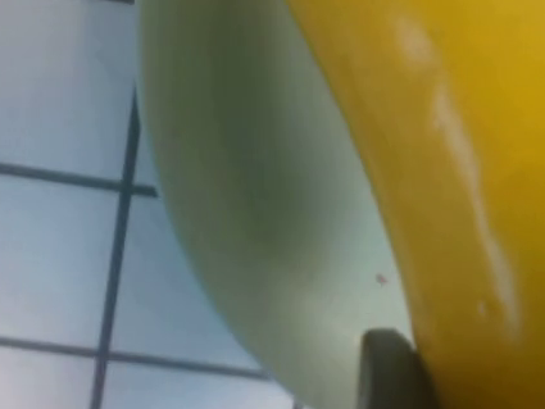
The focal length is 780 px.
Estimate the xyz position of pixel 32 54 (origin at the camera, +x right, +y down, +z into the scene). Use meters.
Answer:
(-0.052, -0.032, 0.169)

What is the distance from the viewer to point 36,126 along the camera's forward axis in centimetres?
17.2

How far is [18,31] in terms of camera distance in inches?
6.63

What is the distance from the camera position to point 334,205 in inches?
7.06

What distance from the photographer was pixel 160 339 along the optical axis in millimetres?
184

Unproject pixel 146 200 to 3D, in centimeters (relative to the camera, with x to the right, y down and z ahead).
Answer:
(-2.9, -0.1, 17.7)

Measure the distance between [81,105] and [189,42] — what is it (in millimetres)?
28

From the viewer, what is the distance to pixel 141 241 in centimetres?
17.9

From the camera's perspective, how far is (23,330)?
0.18 m

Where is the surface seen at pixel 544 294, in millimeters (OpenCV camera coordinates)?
(31, 10, 89)

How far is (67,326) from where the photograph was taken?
182 millimetres

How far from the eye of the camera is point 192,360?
7.33 inches

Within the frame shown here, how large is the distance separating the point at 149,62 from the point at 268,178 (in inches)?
1.44

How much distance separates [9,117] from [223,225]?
53mm

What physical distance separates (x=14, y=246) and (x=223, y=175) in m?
0.05

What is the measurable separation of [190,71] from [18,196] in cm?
4.9

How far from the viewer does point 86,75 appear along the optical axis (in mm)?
170
